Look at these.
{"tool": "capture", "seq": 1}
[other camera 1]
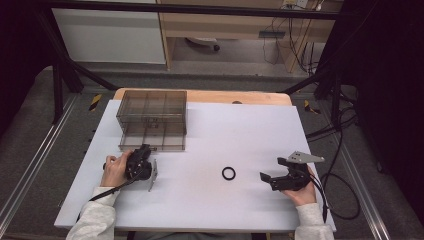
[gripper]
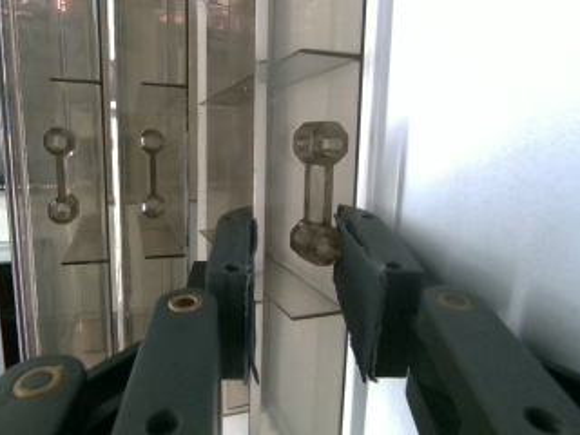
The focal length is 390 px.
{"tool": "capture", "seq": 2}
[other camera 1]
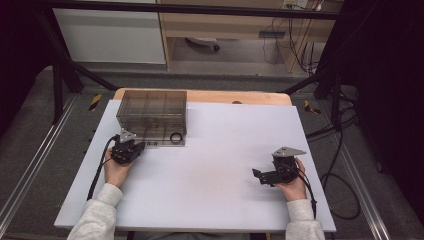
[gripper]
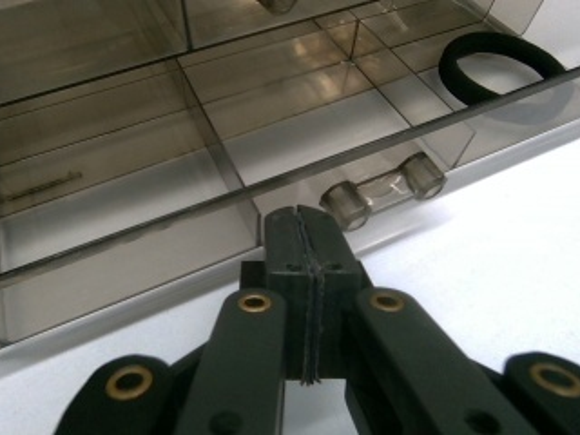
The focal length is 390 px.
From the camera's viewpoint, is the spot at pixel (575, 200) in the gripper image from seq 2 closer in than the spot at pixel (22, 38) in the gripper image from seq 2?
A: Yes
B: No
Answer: B: No
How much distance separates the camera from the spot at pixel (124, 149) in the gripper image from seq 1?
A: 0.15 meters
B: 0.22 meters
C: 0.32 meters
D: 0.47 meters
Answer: A: 0.15 meters
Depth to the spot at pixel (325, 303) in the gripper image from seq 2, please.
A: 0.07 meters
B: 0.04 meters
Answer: A: 0.07 meters
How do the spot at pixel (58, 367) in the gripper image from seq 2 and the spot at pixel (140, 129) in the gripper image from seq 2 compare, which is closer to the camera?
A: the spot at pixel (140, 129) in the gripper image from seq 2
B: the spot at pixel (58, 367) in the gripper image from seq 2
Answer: B: the spot at pixel (58, 367) in the gripper image from seq 2
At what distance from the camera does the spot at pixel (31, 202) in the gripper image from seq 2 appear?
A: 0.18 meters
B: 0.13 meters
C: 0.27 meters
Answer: B: 0.13 meters
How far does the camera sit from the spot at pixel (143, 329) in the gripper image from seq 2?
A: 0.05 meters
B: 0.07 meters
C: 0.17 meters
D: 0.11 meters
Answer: D: 0.11 meters
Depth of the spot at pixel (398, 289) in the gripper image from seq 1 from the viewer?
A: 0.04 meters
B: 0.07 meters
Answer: B: 0.07 meters
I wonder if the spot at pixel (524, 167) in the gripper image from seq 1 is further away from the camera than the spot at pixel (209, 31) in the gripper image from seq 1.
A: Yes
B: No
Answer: B: No
